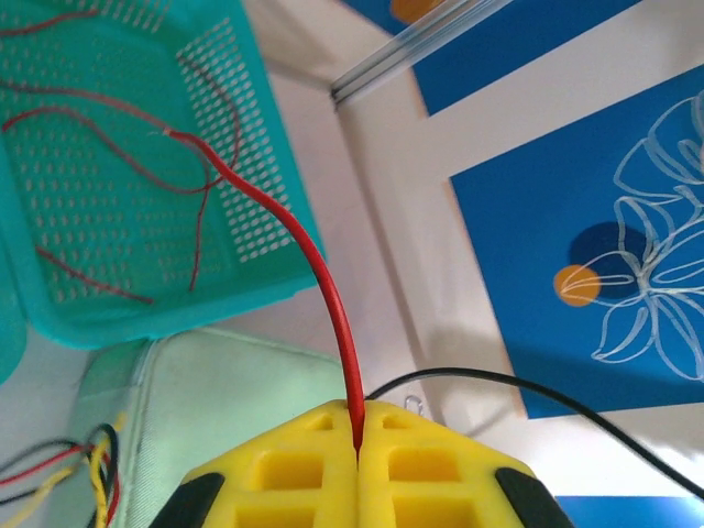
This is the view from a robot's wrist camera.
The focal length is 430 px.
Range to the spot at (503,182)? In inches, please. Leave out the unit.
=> 26.9
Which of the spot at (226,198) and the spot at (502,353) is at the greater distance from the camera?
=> spot at (502,353)
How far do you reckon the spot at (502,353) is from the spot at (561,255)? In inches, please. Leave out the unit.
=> 7.3
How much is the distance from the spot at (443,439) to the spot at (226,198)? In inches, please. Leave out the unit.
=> 17.2
